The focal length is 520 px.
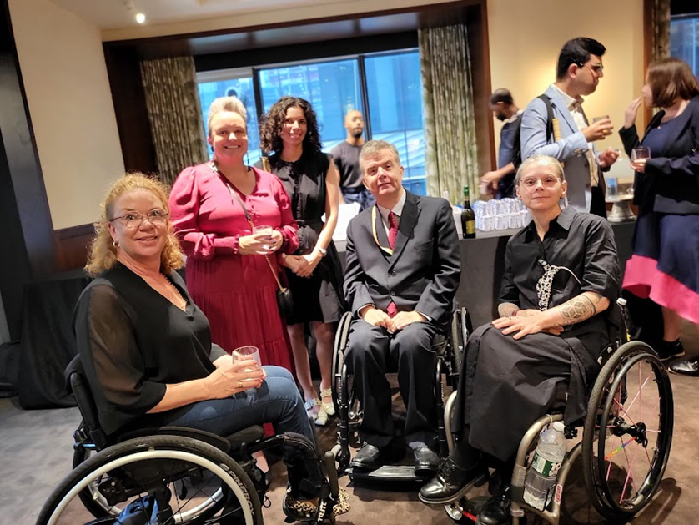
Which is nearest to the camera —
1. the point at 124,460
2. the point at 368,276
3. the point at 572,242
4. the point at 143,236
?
the point at 124,460

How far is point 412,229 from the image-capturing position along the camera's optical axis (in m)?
2.16

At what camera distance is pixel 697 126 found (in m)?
2.45

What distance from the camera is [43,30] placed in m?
4.03

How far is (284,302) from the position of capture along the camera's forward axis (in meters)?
2.18

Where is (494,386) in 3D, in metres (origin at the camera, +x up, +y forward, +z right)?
(-0.38, 1.59, 0.44)

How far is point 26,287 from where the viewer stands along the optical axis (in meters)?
3.14

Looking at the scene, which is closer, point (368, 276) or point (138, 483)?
point (138, 483)

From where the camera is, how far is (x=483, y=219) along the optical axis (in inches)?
119

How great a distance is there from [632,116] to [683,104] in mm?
287

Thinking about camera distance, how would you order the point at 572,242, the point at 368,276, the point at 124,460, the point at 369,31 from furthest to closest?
the point at 369,31
the point at 368,276
the point at 572,242
the point at 124,460

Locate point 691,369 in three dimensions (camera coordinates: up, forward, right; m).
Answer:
(-0.55, 2.69, 1.76)

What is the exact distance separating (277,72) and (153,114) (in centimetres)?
159

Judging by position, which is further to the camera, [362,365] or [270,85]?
[270,85]

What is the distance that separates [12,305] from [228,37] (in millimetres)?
3159

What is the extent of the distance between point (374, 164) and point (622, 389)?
1.22 m

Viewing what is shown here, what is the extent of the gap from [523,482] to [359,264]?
1067mm

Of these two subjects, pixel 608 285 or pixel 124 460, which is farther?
pixel 608 285

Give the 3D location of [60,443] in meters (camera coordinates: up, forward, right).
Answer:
(-0.94, 2.71, -1.50)

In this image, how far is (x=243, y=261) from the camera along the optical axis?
2117mm

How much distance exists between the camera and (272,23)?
496 cm

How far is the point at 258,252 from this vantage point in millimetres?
2018

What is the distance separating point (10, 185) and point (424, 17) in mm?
4004
